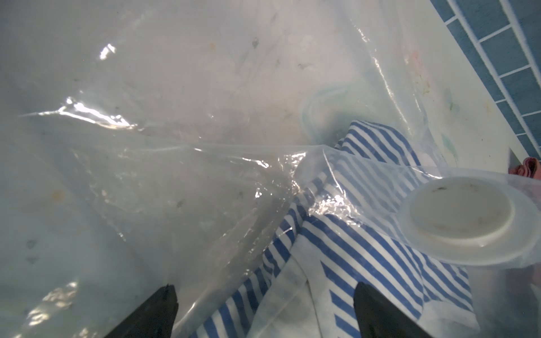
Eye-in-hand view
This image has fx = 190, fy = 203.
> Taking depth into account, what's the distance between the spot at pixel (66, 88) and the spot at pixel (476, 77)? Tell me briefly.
Just about 52.7 cm.
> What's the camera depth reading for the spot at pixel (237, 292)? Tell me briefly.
10.8 cm or so.
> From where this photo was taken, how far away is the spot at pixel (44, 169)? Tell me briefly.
About 8.3 cm from the camera.
